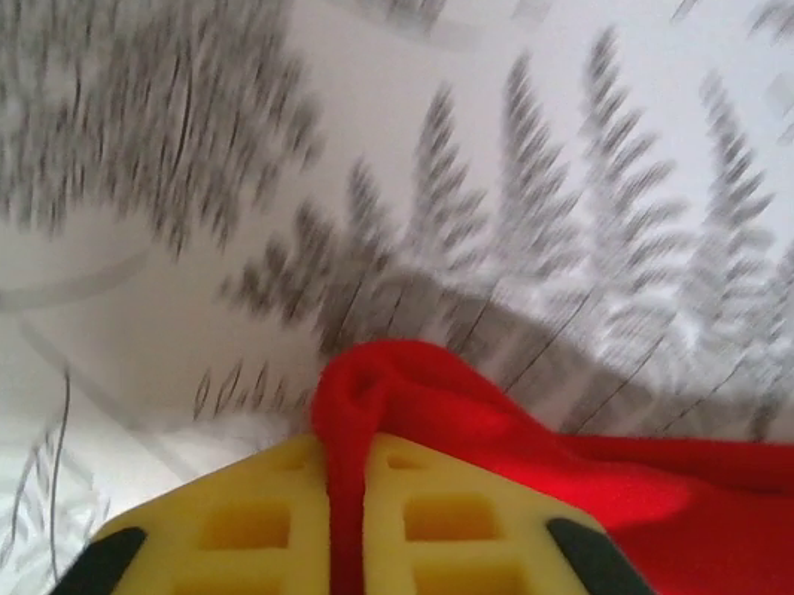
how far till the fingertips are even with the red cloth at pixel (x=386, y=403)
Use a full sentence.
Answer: The red cloth at pixel (x=386, y=403) lies ahead of the gripper tips, along the gripper axis, by 0.5 in.
